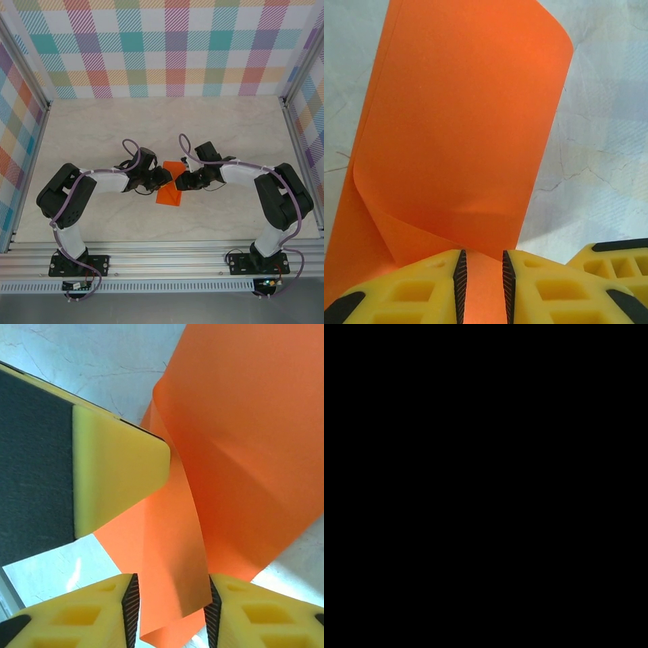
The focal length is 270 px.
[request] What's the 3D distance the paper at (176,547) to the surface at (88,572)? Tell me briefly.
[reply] The distance is about 116 mm.
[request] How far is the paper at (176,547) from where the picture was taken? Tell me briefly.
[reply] Around 101 mm.
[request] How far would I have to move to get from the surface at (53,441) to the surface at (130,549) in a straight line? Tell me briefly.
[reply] Looks like 107 mm.
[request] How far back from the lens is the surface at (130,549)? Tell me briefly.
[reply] 160 mm or so.
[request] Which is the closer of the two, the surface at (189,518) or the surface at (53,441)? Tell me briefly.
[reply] The closer one is the surface at (53,441).
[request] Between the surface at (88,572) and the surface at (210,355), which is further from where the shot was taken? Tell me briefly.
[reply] The surface at (88,572).
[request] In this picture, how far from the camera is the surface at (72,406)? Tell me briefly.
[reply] Somewhere near 64 mm.
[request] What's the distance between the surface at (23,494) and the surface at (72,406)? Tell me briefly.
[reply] Straight line: 25 mm.
